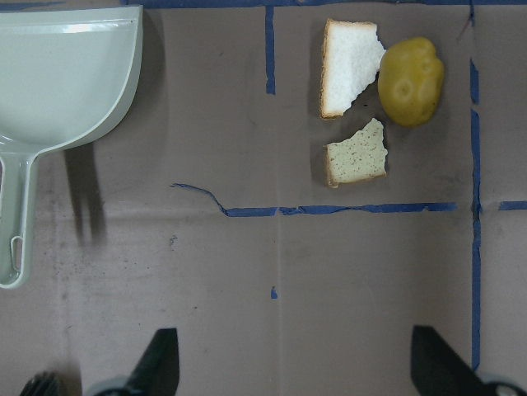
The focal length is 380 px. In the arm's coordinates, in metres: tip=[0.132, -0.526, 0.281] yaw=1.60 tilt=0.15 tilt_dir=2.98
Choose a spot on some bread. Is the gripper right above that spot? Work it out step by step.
Bread: pixel (352, 49)
Spot straight below the gripper: (270, 256)
Offset right in the picture ≈ 0.095 m
Offset up in the picture ≈ 0.227 m
Picture right, in the arm's axes = (cos(yaw), sin(yaw)) = (cos(1.60), sin(1.60)) = (-0.029, 1.000)
Picture up, in the arm's axes = (-sin(yaw), cos(yaw)) = (-1.000, -0.029)
Move = offset right × picture right + offset up × picture up = 0.095 × (-0.029, 1.000) + 0.227 × (-1.000, -0.029) = (-0.230, 0.088) m
Goal = tip + move = (0.132, -0.526) + (-0.230, 0.088) = (-0.098, -0.438) m
Length of the move = √((-0.230)² + 0.088²) = 0.246 m
Lined up (within 0.02 m)? 0.246 ≥ 0.02, so no
